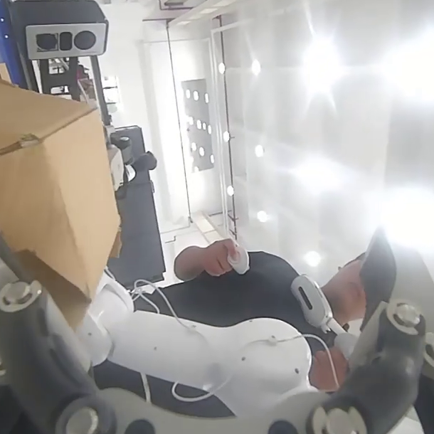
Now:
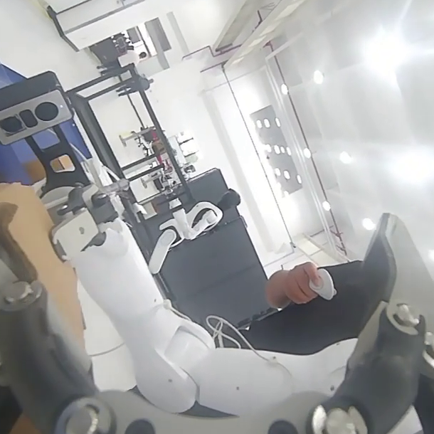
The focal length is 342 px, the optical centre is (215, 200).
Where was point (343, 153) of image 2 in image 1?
[259, 146]
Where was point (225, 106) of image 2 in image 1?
[159, 65]
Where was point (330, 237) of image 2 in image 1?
[226, 221]
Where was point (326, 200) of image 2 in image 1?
[232, 185]
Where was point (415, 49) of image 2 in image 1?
[345, 71]
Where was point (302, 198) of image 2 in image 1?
[210, 177]
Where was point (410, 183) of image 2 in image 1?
[307, 189]
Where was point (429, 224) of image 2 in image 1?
[313, 228]
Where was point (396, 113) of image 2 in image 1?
[313, 123]
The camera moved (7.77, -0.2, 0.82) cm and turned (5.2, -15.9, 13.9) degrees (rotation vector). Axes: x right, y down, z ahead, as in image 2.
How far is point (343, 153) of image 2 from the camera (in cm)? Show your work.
In image 1: (259, 146)
Lens distortion: small
With the camera's turn undone = (259, 146) rotated by (-5.2, 15.9, -13.9) degrees = (348, 153)
Shift in x = 348 - 343 = 5 px, too small to triangulate
Depth by eye ≈ 736.7 cm
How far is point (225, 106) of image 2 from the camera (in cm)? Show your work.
In image 1: (159, 65)
Lens distortion: small
With the camera's turn undone = (159, 65) rotated by (-5.2, 15.9, -13.9) degrees = (228, 107)
Shift in x = 228 - 225 = 3 px, too small to triangulate
Depth by eye ≈ 773.0 cm
